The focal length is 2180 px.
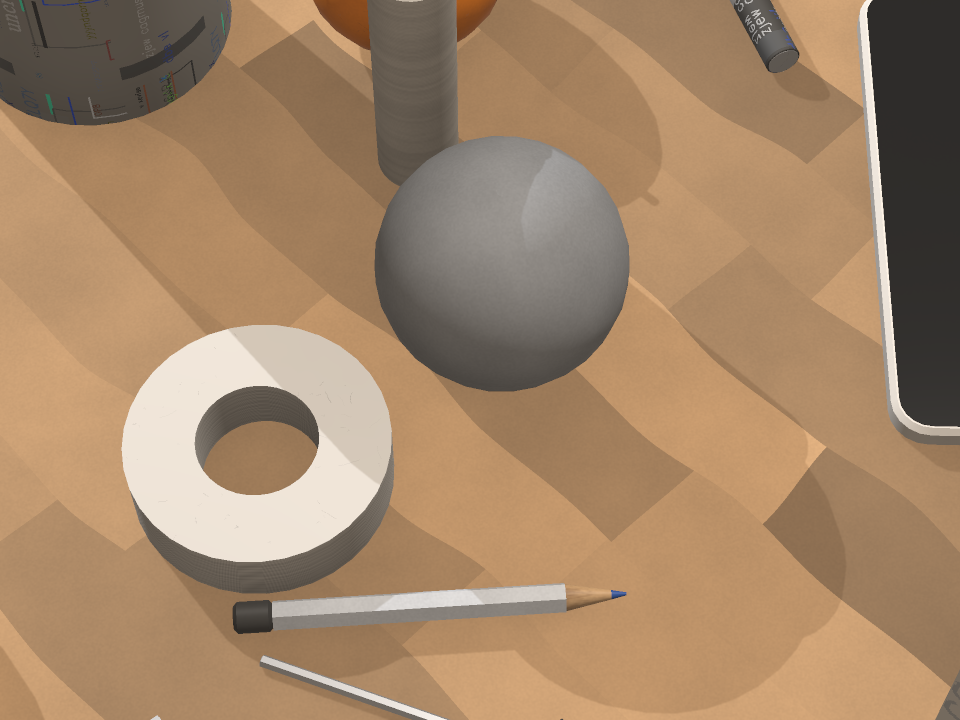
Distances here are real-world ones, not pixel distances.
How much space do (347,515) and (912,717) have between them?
0.491 ft

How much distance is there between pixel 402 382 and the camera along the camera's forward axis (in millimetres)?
590

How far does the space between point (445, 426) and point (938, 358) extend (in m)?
0.134

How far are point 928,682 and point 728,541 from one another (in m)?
0.062

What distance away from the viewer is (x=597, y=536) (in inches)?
22.29

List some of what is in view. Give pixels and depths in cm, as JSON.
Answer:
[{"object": "ball", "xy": [502, 263], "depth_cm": 53.6}, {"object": "pencil", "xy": [414, 606], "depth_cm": 54.8}]

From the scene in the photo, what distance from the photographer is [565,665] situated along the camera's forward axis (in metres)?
0.548

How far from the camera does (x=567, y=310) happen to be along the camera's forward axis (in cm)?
54.3

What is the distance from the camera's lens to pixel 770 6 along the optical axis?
0.644 metres

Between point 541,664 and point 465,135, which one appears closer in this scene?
point 541,664

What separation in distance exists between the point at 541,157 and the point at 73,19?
5.35 inches

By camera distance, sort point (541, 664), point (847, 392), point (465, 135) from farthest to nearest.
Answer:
point (465, 135) > point (847, 392) > point (541, 664)

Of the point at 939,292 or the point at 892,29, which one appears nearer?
the point at 939,292

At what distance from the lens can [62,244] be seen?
2.009ft

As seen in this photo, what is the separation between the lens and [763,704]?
0.543m

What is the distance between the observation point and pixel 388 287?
55.5 cm

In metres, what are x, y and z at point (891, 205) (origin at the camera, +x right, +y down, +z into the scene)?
(0.115, -0.043, 0.609)

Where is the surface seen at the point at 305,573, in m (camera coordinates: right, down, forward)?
(-0.044, 0.054, 0.553)
